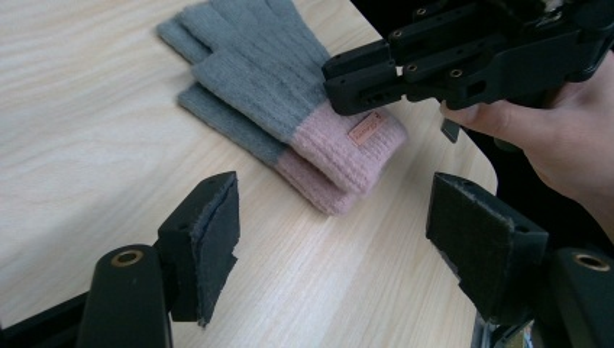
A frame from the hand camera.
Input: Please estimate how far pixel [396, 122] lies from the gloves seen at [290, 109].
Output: 7.4 cm.
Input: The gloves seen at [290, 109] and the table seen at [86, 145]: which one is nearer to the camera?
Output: The table.
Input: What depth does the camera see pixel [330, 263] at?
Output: 18.6 cm.
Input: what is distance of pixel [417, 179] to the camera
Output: 26.7 cm.
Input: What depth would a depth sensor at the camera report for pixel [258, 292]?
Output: 15.6 cm.
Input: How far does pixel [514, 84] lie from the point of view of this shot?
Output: 15.3 cm.
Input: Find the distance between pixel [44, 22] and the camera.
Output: 15.3 cm.
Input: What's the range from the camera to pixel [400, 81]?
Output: 16.8 cm.
